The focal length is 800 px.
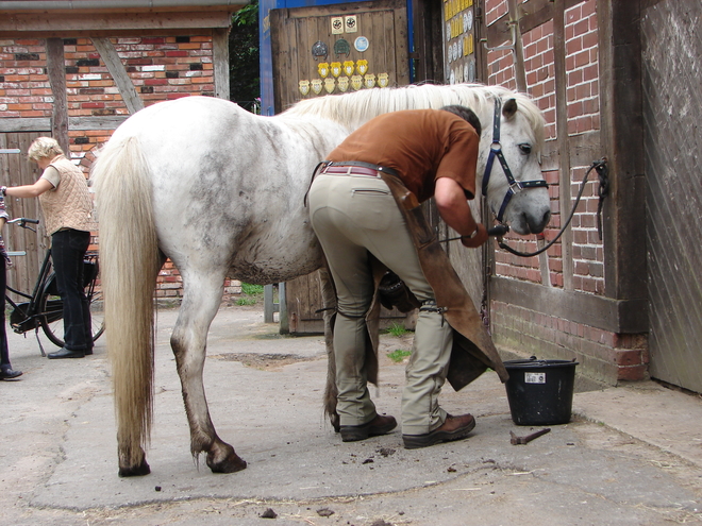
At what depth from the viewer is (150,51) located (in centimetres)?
1148

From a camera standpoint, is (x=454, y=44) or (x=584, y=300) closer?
(x=584, y=300)

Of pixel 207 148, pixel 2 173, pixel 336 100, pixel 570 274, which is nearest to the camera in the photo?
pixel 207 148

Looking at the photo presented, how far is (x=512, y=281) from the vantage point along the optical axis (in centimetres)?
611

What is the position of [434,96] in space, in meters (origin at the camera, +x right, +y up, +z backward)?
(0.44, 0.87, -4.20)

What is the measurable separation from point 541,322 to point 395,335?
8.62 ft

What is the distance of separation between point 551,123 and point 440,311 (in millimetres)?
2173

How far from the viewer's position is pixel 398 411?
4.79 m

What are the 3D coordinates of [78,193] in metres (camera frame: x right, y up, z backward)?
(-2.53, 0.64, -7.45)

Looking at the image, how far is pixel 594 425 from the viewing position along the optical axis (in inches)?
157

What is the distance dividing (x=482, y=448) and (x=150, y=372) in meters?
1.55

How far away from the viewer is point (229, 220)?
3.62 meters

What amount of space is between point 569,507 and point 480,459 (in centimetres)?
66

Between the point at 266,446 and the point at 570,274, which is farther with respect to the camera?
the point at 570,274

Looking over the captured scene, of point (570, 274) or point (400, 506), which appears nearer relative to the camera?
point (400, 506)

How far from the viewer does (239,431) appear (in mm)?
4523

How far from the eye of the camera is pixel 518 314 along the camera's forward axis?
6.01 m

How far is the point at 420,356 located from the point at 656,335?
162 centimetres

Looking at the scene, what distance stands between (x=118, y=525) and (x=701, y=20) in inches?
142

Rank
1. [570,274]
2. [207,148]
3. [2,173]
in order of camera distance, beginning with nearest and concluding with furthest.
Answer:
1. [207,148]
2. [570,274]
3. [2,173]

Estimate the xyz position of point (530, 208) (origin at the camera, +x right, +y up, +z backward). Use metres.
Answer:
(0.92, 0.28, -4.14)

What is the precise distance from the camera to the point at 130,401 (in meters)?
3.46

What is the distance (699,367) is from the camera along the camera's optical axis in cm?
428
